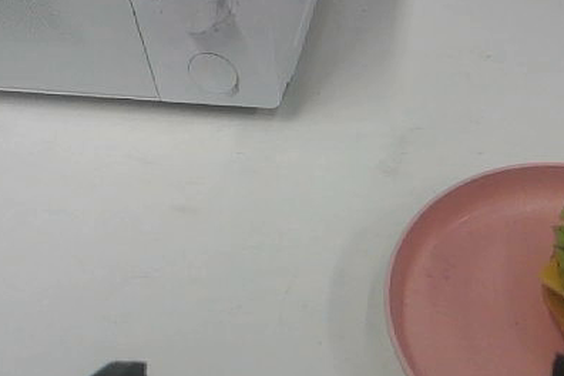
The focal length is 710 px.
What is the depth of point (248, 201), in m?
0.491
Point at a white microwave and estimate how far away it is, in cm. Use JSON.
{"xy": [155, 6], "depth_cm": 47.8}
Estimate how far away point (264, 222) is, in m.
0.477
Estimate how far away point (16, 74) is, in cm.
54.4
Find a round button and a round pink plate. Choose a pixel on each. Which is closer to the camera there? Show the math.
Round button: pixel (212, 70), depth ≈ 51.0 cm
Round pink plate: pixel (476, 336), depth ≈ 40.8 cm
Depths: 40.8 < 51.0
Answer: round pink plate
